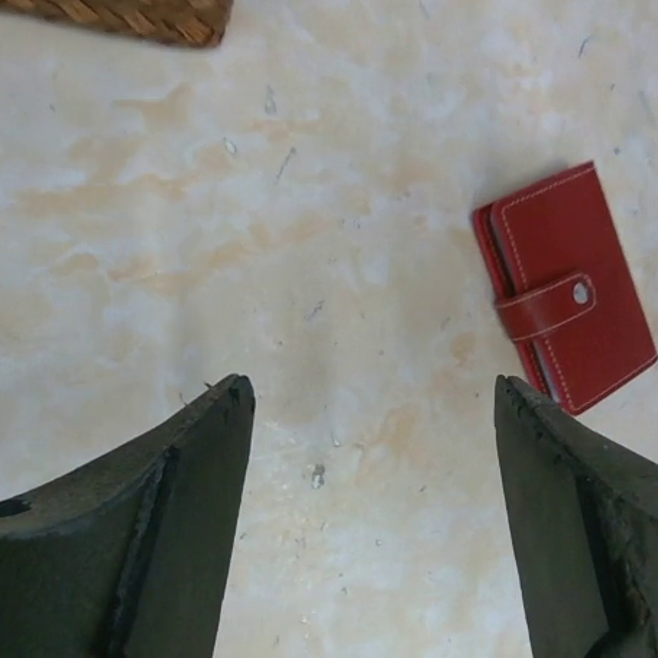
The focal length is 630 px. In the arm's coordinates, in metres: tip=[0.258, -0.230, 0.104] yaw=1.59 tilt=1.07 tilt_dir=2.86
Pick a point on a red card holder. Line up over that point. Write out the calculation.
Red card holder: at (567, 304)
Spot straight below the gripper: (251, 391)
Offset right in the picture ≈ 0.137 m
Offset up in the picture ≈ 0.038 m
Picture right, in the arm's axes = (cos(yaw), sin(yaw)) = (cos(1.59), sin(1.59)) = (-0.019, 1.000)
Picture up, in the arm's axes = (-sin(yaw), cos(yaw)) = (-1.000, -0.019)
Move = offset right × picture right + offset up × picture up = 0.137 × (-0.019, 1.000) + 0.038 × (-1.000, -0.019) = (-0.041, 0.136) m
Goal = tip + move = (0.258, -0.230) + (-0.041, 0.136) = (0.217, -0.094) m
Distance to move = √((-0.041)² + 0.136²) = 0.142 m
Lined up before moving (within 0.02 m)? 0.142 ≥ 0.02, so no
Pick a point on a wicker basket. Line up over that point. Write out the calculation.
Wicker basket: at (164, 3)
Spot straight below the gripper: (251, 391)
Offset right in the picture ≈ -0.043 m
Offset up in the picture ≈ 0.120 m
Picture right, in the arm's axes = (cos(yaw), sin(yaw)) = (cos(1.59), sin(1.59)) = (-0.019, 1.000)
Picture up, in the arm's axes = (-sin(yaw), cos(yaw)) = (-1.000, -0.019)
Move = offset right × picture right + offset up × picture up = -0.043 × (-0.019, 1.000) + 0.120 × (-1.000, -0.019) = (-0.119, -0.045) m
Goal = tip + move = (0.258, -0.230) + (-0.119, -0.045) = (0.139, -0.275) m
Distance to move = √((-0.119)² + (-0.045)²) = 0.127 m
Lined up before moving (within 0.02 m)? 0.127 ≥ 0.02, so no
